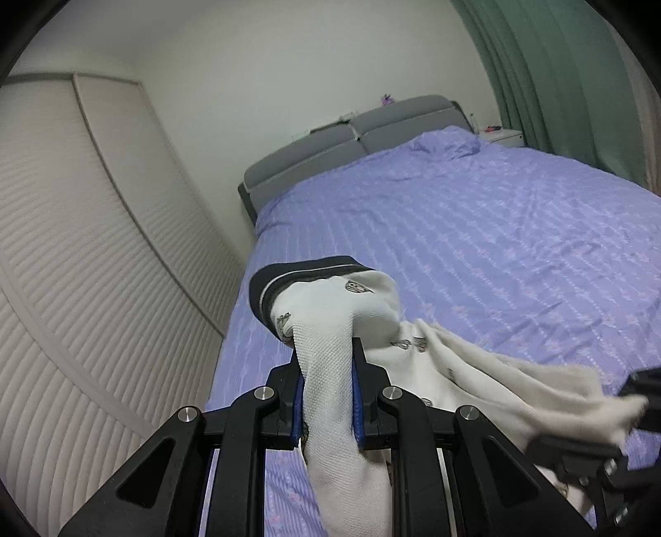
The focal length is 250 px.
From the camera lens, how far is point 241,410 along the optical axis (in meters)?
0.068

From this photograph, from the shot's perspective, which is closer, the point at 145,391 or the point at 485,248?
the point at 485,248

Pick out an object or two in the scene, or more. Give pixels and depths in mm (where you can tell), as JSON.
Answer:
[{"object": "purple patterned cover", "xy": [496, 248], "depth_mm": 530}, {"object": "green curtain", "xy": [558, 82]}, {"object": "small white garment", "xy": [413, 330]}, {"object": "grey headboard", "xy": [355, 141], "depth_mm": 1616}]

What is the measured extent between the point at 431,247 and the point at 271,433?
0.677 metres

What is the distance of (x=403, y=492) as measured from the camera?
4.2 centimetres

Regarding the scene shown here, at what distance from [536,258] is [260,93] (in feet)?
6.725

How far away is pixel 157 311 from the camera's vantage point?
109.6cm

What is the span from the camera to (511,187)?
69.8cm

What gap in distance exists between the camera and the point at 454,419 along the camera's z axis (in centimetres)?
6.6

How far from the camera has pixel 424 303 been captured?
1.697 feet

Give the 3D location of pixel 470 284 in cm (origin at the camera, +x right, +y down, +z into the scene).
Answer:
(31.2, 0.8, 49.2)

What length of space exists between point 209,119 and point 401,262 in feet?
6.328

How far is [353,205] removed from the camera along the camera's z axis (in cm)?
113.7

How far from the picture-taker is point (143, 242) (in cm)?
114.1

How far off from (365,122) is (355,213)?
1.051 m

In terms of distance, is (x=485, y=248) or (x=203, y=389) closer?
(x=485, y=248)

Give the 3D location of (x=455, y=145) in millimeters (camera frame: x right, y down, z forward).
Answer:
(721, -759, 1147)

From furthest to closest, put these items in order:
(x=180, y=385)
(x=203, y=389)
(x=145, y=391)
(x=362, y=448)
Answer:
(x=203, y=389), (x=180, y=385), (x=145, y=391), (x=362, y=448)
